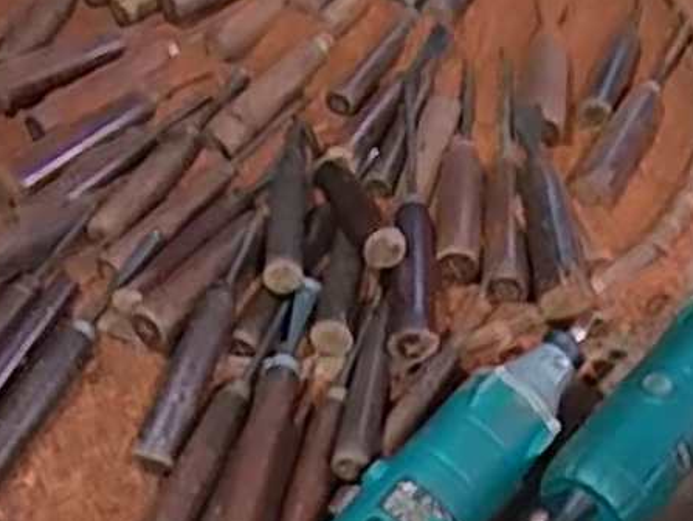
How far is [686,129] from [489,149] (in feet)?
0.431

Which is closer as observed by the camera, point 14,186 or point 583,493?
point 583,493

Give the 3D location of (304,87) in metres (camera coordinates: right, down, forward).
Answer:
(-0.028, -0.117, 0.764)

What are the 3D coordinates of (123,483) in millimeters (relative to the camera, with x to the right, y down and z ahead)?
(-112, 112, 559)

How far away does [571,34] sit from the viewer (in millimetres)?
802

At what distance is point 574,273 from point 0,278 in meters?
0.324

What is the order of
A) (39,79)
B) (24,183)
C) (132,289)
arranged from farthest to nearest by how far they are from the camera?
(39,79), (24,183), (132,289)

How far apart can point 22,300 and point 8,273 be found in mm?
23

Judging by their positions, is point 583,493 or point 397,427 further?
point 397,427

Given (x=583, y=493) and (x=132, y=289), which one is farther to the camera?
(x=132, y=289)

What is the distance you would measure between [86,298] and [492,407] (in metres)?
0.248

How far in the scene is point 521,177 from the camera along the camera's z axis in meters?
0.680

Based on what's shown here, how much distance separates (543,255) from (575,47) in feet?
0.772

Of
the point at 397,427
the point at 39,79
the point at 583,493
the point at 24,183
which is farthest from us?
the point at 39,79

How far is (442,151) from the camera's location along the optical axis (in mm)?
712

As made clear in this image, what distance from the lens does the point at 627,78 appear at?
0.761m

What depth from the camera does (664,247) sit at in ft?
2.156

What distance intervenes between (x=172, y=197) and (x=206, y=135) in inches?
2.27

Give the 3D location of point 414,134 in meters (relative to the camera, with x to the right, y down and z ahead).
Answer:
(0.044, -0.082, 0.725)

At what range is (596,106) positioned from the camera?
29.16 inches

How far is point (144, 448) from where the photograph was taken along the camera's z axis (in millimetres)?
559

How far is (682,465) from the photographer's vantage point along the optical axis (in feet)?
1.688

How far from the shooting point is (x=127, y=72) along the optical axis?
2.510 ft
